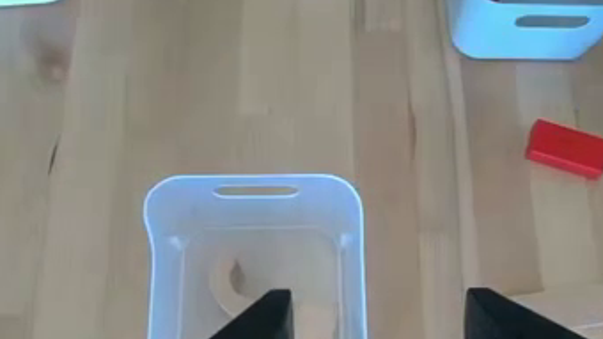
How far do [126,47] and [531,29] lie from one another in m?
0.33

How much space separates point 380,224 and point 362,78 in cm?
12.9

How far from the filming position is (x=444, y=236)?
441 millimetres

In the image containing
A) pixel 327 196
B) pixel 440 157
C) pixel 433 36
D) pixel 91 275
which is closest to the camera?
pixel 327 196

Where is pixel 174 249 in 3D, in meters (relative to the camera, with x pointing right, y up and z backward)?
(-0.094, -0.060, -0.434)

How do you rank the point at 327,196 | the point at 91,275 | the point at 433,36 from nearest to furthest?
1. the point at 327,196
2. the point at 91,275
3. the point at 433,36

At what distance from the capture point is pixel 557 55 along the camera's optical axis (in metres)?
0.49

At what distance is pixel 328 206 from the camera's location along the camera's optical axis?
405 mm

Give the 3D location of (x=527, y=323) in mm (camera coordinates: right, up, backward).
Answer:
(35, -24, -85)

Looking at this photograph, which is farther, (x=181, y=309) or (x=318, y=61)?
(x=318, y=61)

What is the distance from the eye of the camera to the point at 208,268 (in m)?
0.43

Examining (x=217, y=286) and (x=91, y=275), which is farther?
(x=91, y=275)

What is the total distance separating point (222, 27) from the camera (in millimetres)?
515

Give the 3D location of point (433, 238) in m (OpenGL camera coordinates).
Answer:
(0.103, -0.054, -0.441)

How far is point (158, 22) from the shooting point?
1.699 ft

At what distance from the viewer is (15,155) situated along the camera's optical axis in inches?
18.49

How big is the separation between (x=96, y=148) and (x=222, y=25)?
0.493ft

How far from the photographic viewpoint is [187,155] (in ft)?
1.54

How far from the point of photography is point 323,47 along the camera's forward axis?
507 mm

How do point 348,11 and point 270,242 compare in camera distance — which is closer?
point 270,242

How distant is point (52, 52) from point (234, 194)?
227 millimetres

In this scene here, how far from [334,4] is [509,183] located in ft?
0.72

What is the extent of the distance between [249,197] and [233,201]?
0.042ft
